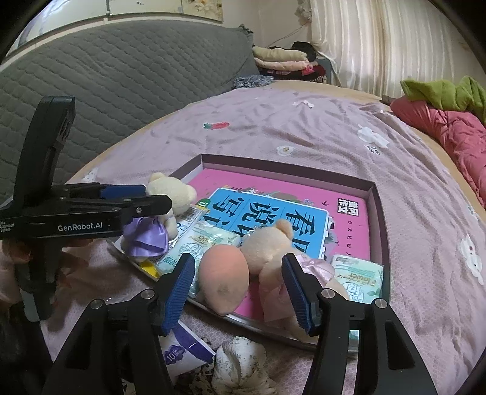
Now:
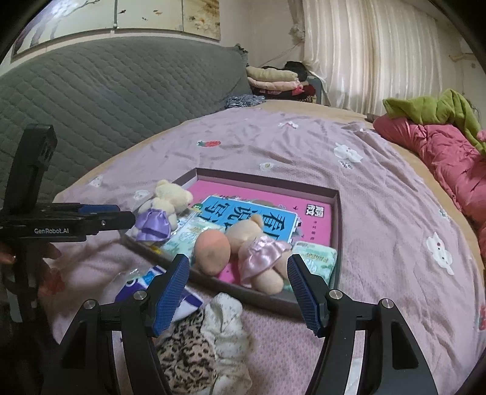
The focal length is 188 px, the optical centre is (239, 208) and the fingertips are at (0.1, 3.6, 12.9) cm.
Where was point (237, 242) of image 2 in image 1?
[259, 261]
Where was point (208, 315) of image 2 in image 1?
[220, 363]
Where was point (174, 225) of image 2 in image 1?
[173, 232]
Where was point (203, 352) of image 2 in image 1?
out of view
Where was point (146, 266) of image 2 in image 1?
[140, 287]
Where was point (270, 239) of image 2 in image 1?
[305, 260]
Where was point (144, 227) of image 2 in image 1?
[134, 239]
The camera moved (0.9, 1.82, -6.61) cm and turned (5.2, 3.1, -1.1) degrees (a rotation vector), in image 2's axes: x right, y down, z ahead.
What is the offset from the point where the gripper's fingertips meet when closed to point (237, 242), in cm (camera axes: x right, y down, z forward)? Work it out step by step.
In image 1: (259, 261)
Lens distortion: small
Corrected for the turn = (259, 261) rotated by (-5.2, -3.1, 1.1) degrees = (248, 280)
Shift in y = 280 − 242 = 38 px
Pixels from centre = 280 − 208 = 72 px
Depth = (focal length × move down − pixels from centre × move ahead) / shift = (188 × 1.82 − 72 × (-6.61)) / 38 = (342.16 − (-475.92)) / 38 = 818.08 / 38 = 21.5 cm
Right of the camera = (x − centre x) × depth / focal length = (237 − 239) × 21.5 / 188 = -0.2 cm
Down from the camera = (y − centre y) × depth / focal length = (242 − 208) × 21.5 / 188 = 3.9 cm
From the fingertips = (right, down, depth) − fingertips = (-0.2, 3.9, 21.5) − (0.1, 3.6, 12.9) = (-0.3, 0.3, 8.6) cm
If I closed now, would that point be between the fingertips? no
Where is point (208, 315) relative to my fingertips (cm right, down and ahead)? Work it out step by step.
In image 1: (220, 363)
Lens distortion: too large to triangulate
Estimated depth ≈ 15.2 cm
Right of the camera ≈ -2.9 cm
Down from the camera ≈ 9.9 cm
From the fingertips = (right, down, depth) − fingertips = (-2.9, 9.9, 15.2) − (0.1, 3.6, 12.9) = (-3.0, 6.3, 2.3) cm
If I closed now, would that point be between the fingertips? no
